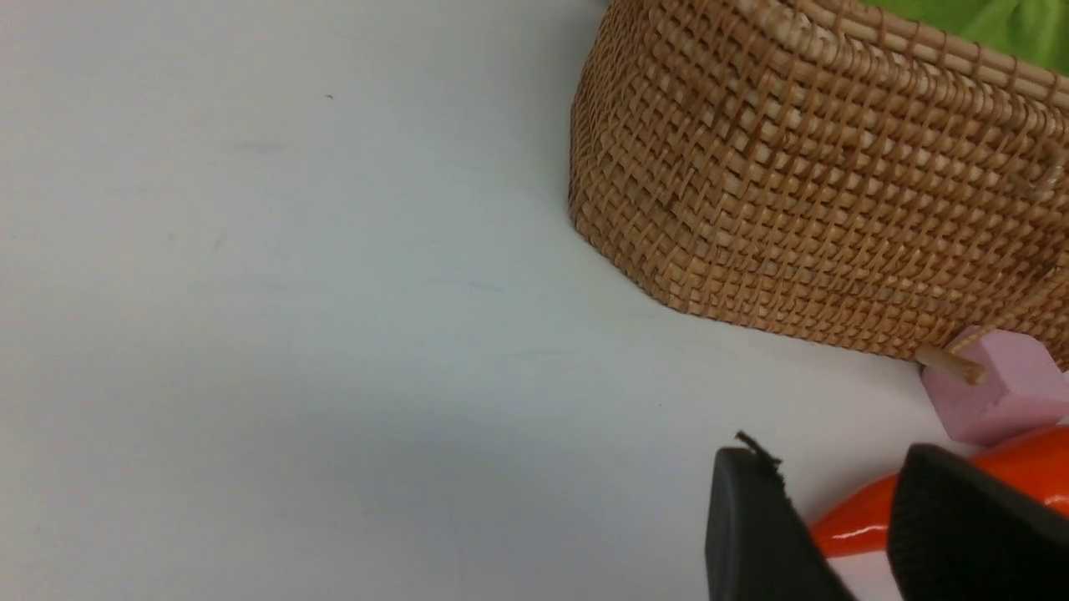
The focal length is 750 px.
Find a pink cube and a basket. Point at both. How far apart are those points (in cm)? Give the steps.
Pink cube: pixel (1015, 403), depth ≈ 29.0 cm
Basket: pixel (818, 186), depth ≈ 26.6 cm
Offset in the image plane ≈ 11.6 cm
Depth offset = 29.0 − 26.6 = 2.4 cm
Straight-line distance = √(offset in the image plane² + depth offset²) = √(11.6² + 2.4²) = 11.8 cm
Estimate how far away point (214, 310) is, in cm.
24.6
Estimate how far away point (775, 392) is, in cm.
29.8
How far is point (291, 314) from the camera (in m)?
0.254
